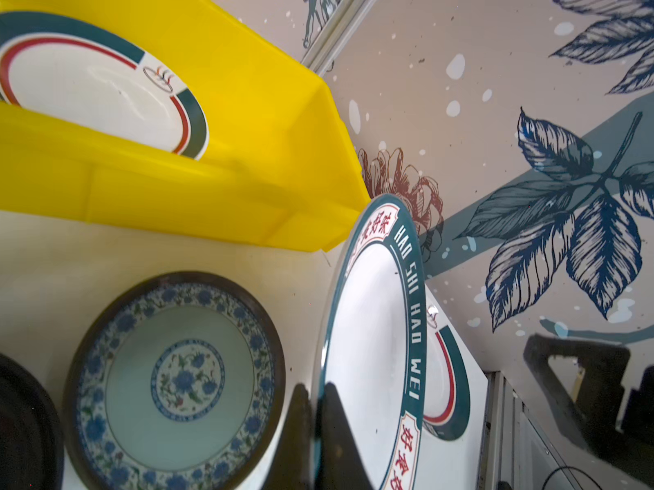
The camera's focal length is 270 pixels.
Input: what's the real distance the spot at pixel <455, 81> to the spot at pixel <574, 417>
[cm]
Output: 47.9
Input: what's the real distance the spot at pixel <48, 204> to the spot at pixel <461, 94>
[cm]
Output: 56.3
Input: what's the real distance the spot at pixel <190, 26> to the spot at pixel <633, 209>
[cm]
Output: 62.8
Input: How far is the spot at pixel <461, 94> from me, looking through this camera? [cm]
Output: 48.2
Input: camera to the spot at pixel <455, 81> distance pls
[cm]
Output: 48.2
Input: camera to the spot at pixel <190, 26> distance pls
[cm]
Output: 30.4
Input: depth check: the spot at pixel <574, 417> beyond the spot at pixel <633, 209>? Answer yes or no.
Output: no
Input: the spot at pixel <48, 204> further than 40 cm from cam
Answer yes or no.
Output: no
